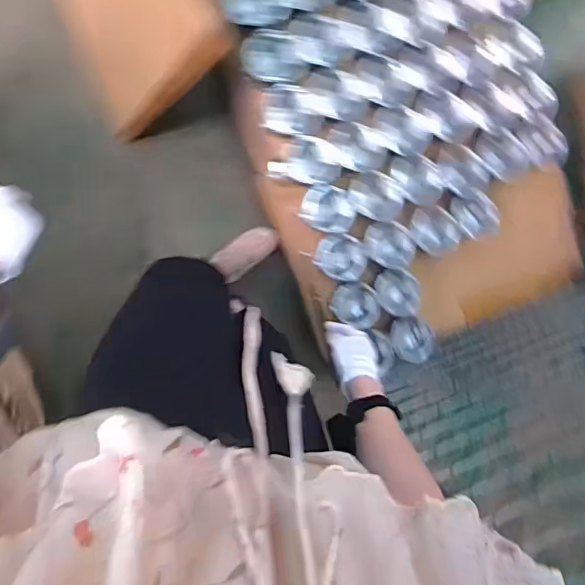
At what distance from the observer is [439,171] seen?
109.6 centimetres

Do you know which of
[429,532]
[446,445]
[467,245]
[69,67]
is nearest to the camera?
[429,532]

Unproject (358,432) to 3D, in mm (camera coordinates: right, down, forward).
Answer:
(82, 174, 623)

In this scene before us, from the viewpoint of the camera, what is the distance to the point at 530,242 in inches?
43.00

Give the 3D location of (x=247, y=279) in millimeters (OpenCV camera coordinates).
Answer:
(-127, -39, 1429)

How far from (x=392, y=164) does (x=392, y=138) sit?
5.6 centimetres

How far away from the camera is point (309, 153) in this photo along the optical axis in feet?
3.51

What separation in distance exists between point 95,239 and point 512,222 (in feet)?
3.79

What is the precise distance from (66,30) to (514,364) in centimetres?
139.0

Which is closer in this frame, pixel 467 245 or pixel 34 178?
pixel 467 245

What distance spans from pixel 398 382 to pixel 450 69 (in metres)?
0.71

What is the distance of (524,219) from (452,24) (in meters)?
0.47

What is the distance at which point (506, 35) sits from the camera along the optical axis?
1.13 meters

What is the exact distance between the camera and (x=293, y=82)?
1.03 meters

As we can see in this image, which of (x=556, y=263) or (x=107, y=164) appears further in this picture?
(x=107, y=164)

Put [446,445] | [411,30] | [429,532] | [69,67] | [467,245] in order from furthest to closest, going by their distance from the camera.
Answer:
[69,67], [467,245], [411,30], [446,445], [429,532]

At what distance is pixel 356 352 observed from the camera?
0.73 m

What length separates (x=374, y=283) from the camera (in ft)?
3.65

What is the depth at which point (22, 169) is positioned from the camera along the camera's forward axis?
1439 mm

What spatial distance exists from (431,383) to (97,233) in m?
1.05

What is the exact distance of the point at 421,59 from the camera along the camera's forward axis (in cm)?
106.1

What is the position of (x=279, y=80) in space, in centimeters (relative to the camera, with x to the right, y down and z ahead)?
(-2.6, -44.9, 103.5)
